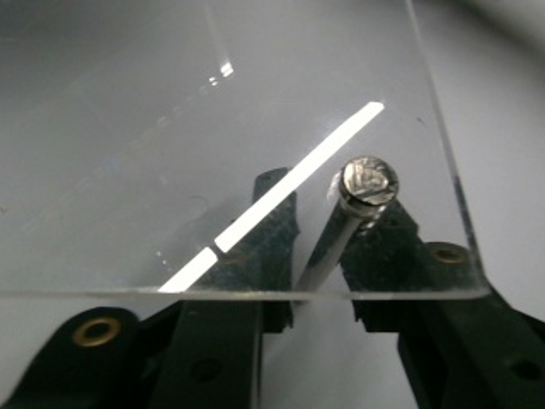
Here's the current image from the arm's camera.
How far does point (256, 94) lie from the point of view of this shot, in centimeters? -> About 14.3 cm from the camera.
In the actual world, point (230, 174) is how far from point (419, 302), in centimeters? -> About 6.9 cm.
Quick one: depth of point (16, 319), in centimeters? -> The depth is 9.2 cm.
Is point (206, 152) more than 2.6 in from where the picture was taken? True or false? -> true
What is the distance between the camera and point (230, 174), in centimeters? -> I'd estimate 11.5 cm.
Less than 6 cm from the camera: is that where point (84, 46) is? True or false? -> false
